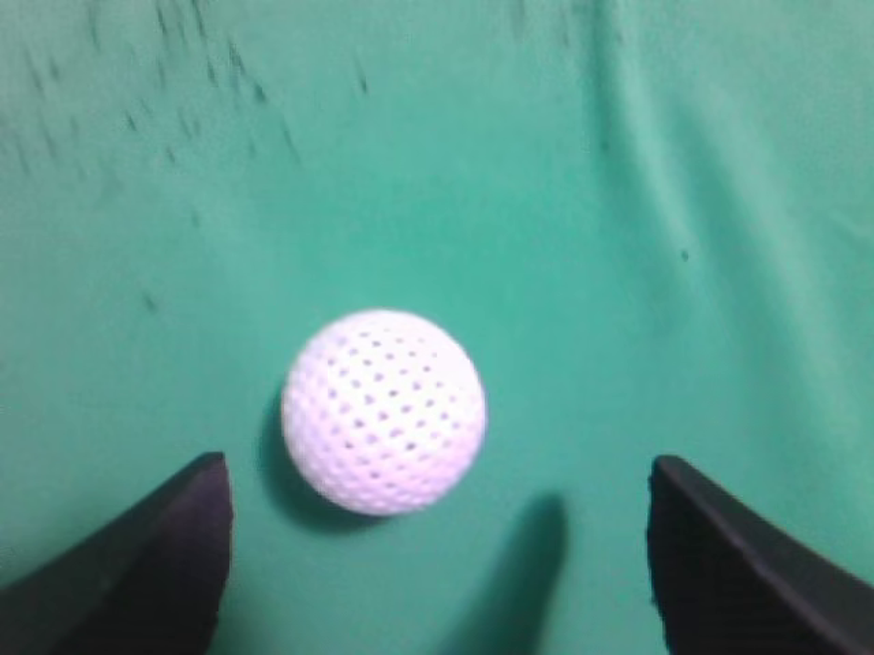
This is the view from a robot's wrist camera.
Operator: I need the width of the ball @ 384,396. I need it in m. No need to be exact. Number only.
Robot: 0.04
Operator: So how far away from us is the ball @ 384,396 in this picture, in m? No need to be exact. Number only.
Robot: 0.13
